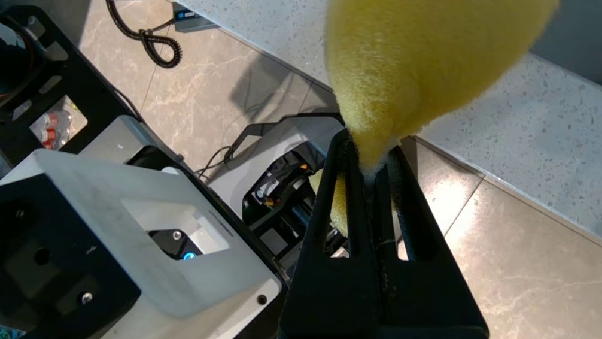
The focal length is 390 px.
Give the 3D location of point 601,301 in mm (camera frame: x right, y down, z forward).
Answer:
(916, 404, 1113)

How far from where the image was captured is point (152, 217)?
380mm

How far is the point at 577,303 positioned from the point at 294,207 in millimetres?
929

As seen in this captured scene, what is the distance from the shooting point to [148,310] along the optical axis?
227mm

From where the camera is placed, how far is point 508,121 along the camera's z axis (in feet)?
1.00

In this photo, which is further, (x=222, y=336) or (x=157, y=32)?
(x=157, y=32)

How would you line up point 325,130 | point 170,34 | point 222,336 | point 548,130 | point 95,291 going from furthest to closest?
point 170,34 → point 325,130 → point 222,336 → point 548,130 → point 95,291

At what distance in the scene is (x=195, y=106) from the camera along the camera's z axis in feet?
5.21

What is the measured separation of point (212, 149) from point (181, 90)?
281 mm

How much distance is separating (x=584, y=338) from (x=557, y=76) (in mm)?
1253

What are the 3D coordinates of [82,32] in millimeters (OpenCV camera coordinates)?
(-985, -620, 1773)

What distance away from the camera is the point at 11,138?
51.5 centimetres

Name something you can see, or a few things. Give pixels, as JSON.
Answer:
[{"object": "sponge", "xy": [420, 31]}]

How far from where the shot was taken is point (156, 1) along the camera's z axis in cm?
158.0

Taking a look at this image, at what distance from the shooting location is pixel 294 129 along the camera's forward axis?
1.14 m

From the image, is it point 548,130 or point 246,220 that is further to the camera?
point 246,220

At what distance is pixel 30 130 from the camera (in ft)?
1.70

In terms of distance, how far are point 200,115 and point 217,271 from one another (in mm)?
1321
